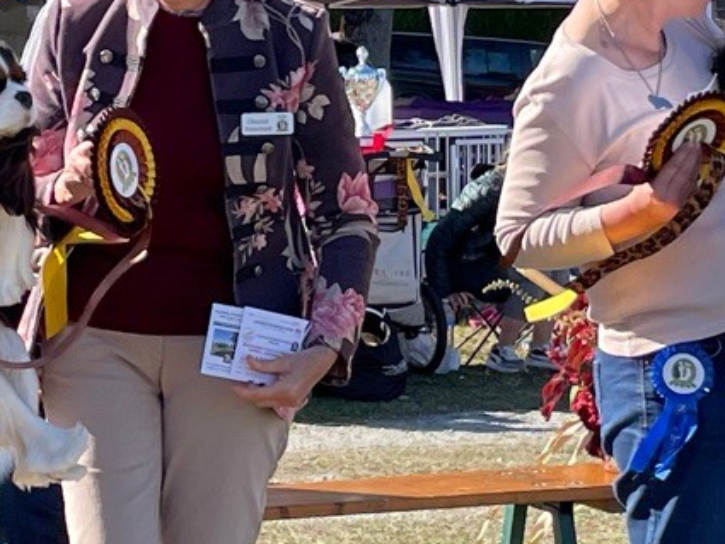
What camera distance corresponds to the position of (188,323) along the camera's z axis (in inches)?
137

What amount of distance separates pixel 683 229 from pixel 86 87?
0.99 m

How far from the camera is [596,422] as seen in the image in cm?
497

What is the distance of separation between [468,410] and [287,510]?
197 inches

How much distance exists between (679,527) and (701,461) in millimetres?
115

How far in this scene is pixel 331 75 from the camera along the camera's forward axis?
11.9 ft

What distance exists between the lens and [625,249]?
3545 millimetres

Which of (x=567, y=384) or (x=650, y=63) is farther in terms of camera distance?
(x=567, y=384)

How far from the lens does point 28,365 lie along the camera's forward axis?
317 cm

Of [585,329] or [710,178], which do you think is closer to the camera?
[710,178]

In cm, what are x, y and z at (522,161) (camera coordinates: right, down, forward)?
(26, -18, 361)

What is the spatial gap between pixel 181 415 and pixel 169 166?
1.33ft

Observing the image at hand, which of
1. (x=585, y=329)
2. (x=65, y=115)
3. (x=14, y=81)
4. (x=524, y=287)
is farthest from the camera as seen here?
(x=524, y=287)

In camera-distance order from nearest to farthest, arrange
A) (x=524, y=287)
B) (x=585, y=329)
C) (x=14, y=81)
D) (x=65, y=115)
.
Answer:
(x=14, y=81), (x=65, y=115), (x=585, y=329), (x=524, y=287)

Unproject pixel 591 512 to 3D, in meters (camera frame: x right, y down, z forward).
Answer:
(0.75, 0.79, 7.27)

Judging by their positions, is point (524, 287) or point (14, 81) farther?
point (524, 287)

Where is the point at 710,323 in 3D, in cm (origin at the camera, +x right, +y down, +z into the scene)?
(57, 8, 360)

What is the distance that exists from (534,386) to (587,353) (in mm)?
5814

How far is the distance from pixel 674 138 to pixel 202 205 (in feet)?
2.49

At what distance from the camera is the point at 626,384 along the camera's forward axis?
365cm

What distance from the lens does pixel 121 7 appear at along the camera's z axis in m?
3.55

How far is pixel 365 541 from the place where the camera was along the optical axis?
679 centimetres

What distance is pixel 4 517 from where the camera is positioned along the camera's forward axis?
413cm
